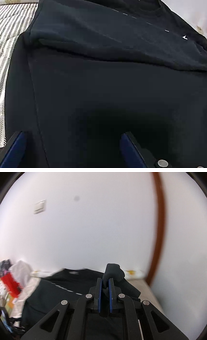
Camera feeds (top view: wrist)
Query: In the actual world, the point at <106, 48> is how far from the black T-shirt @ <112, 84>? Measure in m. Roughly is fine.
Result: 0.06 m
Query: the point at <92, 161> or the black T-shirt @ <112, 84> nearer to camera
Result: the point at <92, 161>
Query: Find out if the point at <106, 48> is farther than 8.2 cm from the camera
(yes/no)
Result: yes
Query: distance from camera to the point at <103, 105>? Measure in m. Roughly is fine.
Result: 0.14 m
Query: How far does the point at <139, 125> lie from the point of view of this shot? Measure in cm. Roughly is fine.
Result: 14 cm
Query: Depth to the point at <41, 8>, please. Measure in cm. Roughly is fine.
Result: 25 cm
